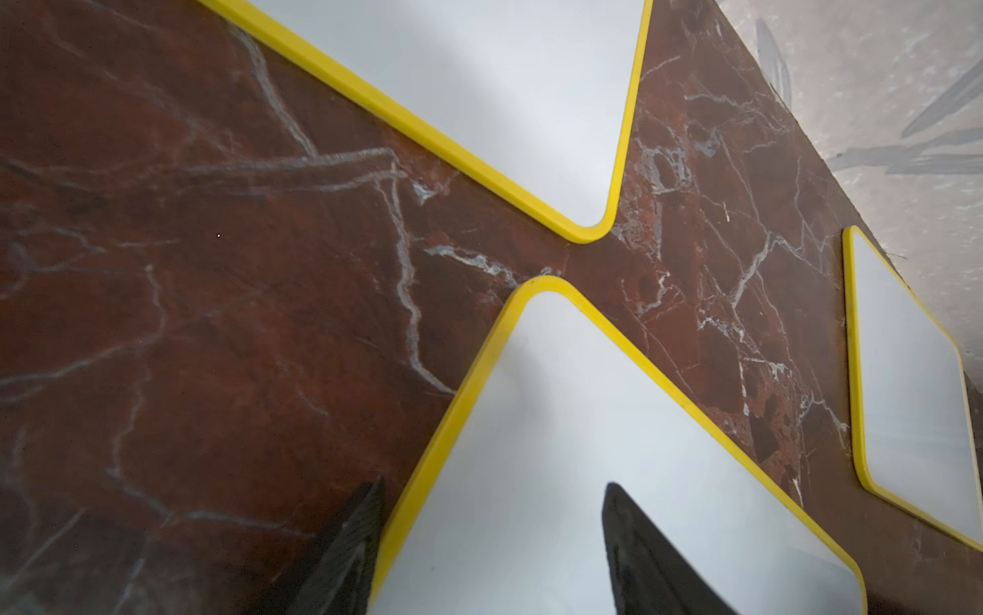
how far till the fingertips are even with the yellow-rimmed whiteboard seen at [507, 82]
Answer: ~10.4 centimetres
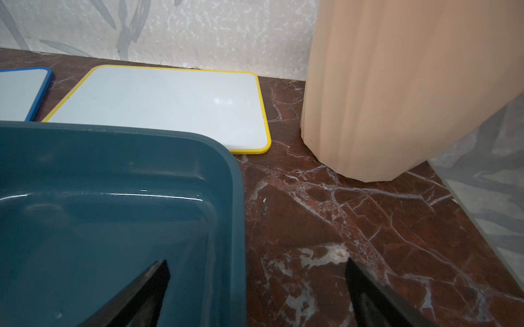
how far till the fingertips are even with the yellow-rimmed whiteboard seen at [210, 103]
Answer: ~25.1 centimetres
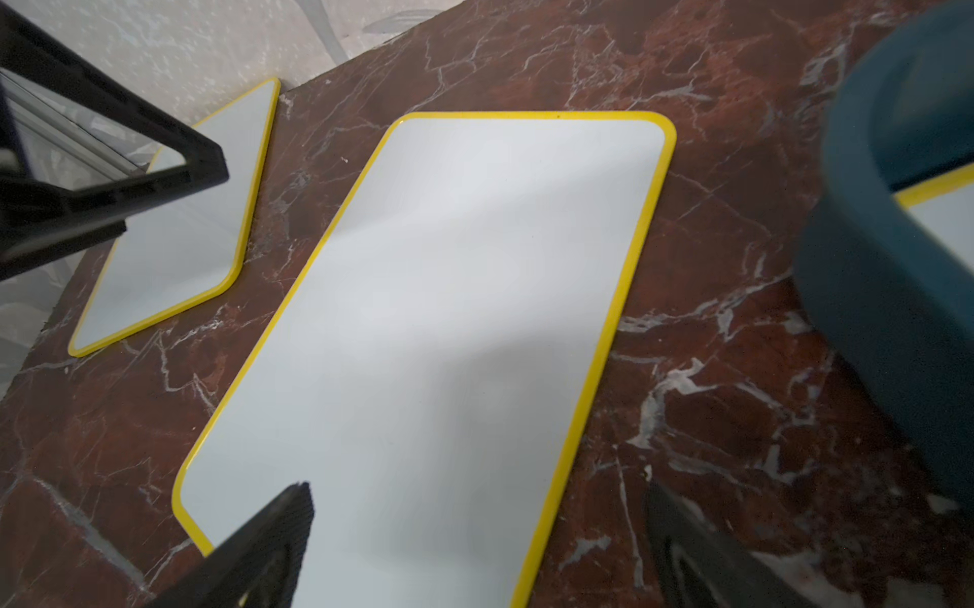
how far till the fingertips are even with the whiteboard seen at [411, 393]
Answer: ~7.9 centimetres
